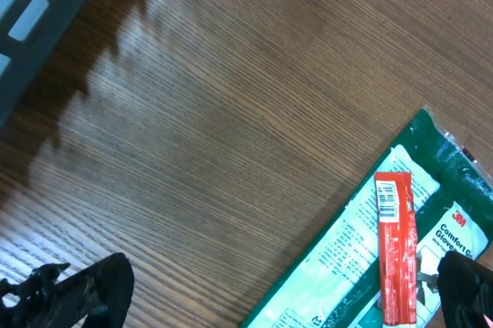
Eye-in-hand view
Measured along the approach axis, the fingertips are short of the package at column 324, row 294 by 3.6 in.
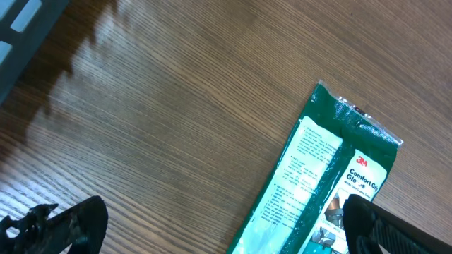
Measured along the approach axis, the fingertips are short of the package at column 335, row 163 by 5.4 in.
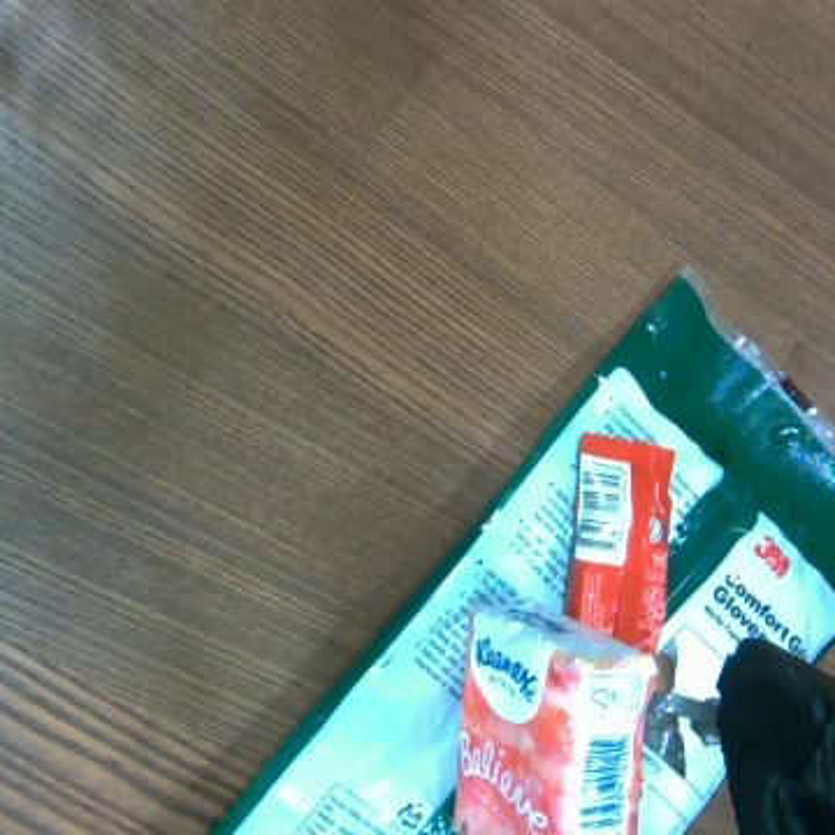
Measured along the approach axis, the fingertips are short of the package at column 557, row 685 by 2.7 in.
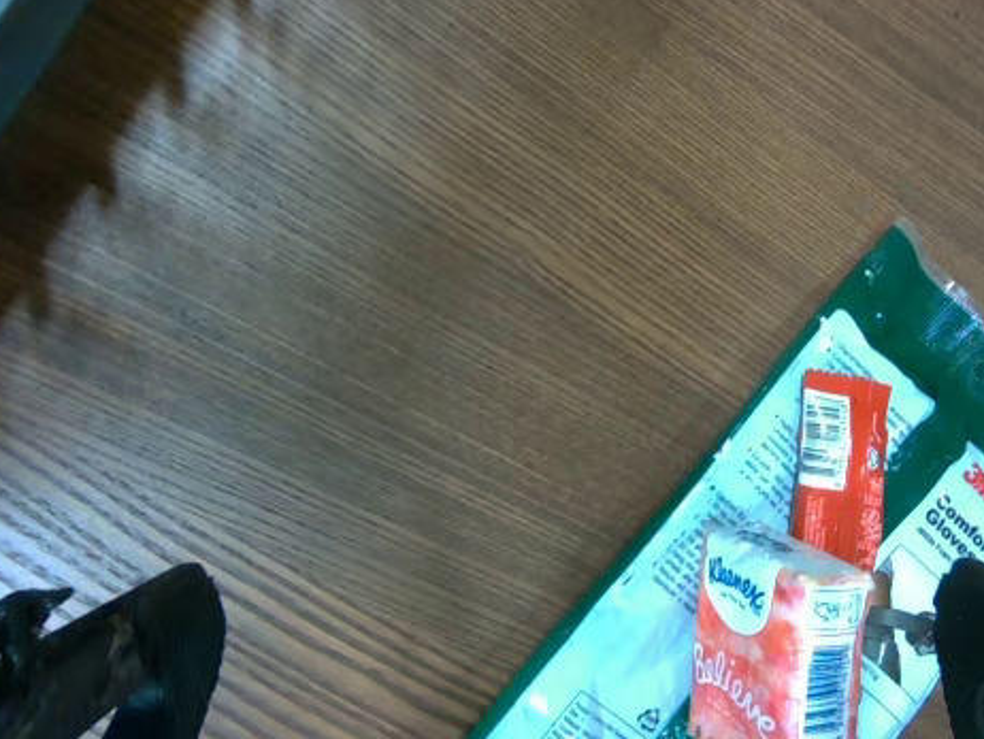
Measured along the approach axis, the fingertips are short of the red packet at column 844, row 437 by 5.0 in.
